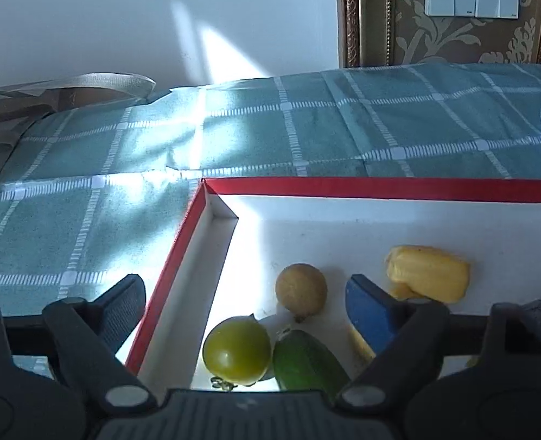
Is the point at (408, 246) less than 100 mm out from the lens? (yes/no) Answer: No
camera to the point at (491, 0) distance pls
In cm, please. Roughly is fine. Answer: 48 cm
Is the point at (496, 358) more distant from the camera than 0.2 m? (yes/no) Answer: No
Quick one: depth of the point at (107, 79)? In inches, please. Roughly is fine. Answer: 16 in
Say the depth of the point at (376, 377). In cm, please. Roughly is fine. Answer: 7 cm
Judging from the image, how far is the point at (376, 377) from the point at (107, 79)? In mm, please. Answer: 436 mm
